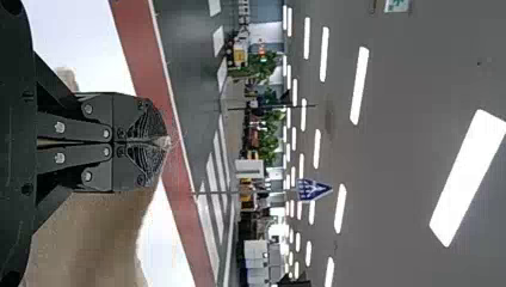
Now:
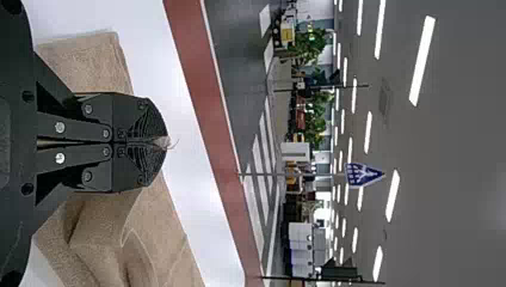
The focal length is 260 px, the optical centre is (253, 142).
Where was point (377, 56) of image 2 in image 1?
[323, 79]
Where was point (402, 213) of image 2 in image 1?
[351, 224]
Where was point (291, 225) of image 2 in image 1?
[247, 243]
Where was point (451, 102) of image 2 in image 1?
[384, 122]
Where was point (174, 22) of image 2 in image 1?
[125, 39]
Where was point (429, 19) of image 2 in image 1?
[363, 50]
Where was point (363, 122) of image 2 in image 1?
[312, 140]
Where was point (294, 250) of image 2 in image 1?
[250, 269]
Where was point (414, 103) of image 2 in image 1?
[355, 123]
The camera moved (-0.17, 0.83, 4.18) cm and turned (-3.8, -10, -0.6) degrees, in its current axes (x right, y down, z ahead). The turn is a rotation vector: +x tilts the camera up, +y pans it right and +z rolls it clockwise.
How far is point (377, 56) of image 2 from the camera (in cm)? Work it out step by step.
In image 1: (323, 79)
Lens distortion: small
With the camera's turn undone = (323, 79) rotated by (3.8, 10, 0.6) degrees = (377, 57)
Disparity in y = 57 - 56 = 1 px, too small to triangulate
Estimated depth ~ 599.5 cm
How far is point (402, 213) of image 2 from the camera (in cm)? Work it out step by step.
In image 1: (351, 224)
Lens distortion: small
With the camera's turn undone = (351, 224) rotated by (3.8, 10, 0.6) degrees = (404, 213)
Disparity in x = 404 - 402 = 2 px, too small to triangulate
Estimated depth ~ 476.0 cm
